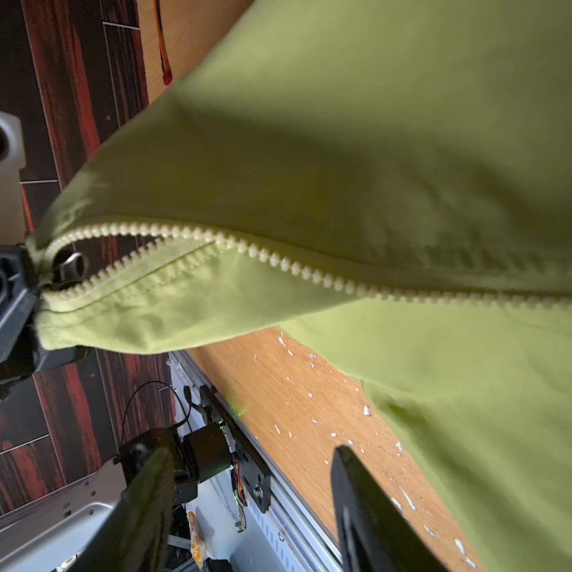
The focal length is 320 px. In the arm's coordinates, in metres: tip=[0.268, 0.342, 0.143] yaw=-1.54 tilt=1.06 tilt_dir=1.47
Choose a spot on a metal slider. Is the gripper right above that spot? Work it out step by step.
Metal slider: pixel (69, 265)
Where the gripper would land: (468, 350)
Error right in the picture ~ -0.085 m
Error up in the picture ~ 0.040 m
Picture right, in the arm's axes = (cos(yaw), sin(yaw)) = (cos(-1.54), sin(-1.54)) = (0.031, -1.000)
Picture up, in the arm's axes = (-sin(yaw), cos(yaw)) = (1.000, 0.031)
Move = error right * picture right + error up * picture up = -0.085 * (0.031, -1.000) + 0.040 * (1.000, 0.031) = (0.037, 0.086) m
New position = tip + move = (0.268, 0.342) + (0.037, 0.086) = (0.305, 0.428) m
Length of the move = sqrt(0.037**2 + 0.086**2) = 0.094 m
Lined up (within 0.02 m)? 0.094 >= 0.02, so no
